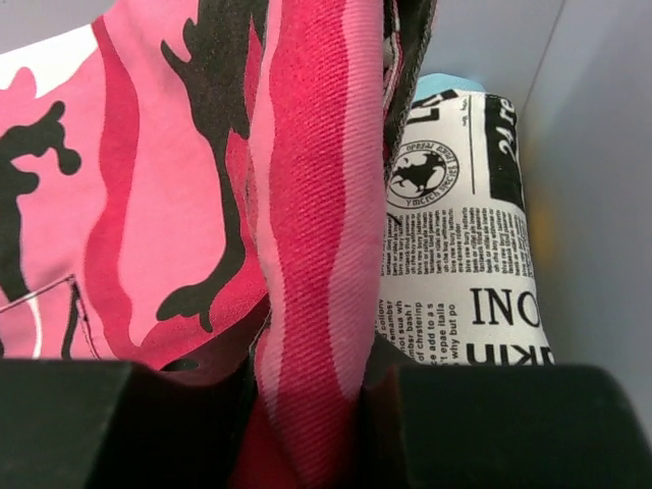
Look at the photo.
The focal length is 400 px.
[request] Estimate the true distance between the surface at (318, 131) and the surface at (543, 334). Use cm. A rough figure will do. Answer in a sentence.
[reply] From the surface at (318, 131) to the surface at (543, 334) it is 19 cm.
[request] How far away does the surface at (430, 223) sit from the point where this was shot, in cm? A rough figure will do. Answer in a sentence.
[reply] The picture puts the surface at (430, 223) at a depth of 23 cm.
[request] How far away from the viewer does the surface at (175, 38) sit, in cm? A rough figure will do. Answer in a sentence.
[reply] From the lens, the surface at (175, 38) is about 17 cm away.
